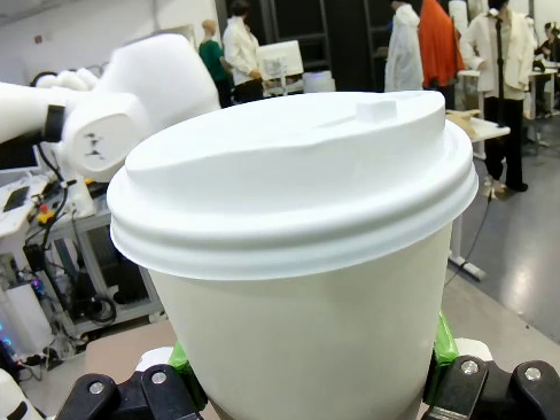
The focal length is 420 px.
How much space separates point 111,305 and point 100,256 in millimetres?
307

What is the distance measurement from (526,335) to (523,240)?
3.284 feet

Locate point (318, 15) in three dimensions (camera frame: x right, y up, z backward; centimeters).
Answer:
(60.6, 317.1, -631.3)

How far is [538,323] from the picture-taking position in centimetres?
178.1

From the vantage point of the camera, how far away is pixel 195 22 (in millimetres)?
5817

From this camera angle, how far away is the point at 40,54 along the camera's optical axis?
201.31 inches

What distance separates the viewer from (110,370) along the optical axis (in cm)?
76.3

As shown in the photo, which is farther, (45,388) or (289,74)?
(289,74)

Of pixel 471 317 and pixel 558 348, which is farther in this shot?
pixel 471 317

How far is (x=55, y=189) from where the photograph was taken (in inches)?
91.44

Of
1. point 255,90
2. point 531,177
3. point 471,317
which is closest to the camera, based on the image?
point 471,317

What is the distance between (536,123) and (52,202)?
551.5 cm

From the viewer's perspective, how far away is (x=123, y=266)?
7.834 ft

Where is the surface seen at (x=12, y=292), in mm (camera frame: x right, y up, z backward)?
(-1478, -453, -1948)

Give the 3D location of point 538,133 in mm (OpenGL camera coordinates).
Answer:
(3142, 925, -4363)

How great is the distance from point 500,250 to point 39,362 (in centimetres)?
299.2

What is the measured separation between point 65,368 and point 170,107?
2.36 m

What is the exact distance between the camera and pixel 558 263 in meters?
2.16

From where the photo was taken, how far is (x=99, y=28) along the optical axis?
17.472 feet

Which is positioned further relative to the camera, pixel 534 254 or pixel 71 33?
pixel 71 33

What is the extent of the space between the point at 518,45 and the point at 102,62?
5.34 metres

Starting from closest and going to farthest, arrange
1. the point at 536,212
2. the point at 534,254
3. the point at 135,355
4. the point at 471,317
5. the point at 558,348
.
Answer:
the point at 135,355 < the point at 558,348 < the point at 471,317 < the point at 534,254 < the point at 536,212

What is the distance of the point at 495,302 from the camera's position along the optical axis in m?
1.95
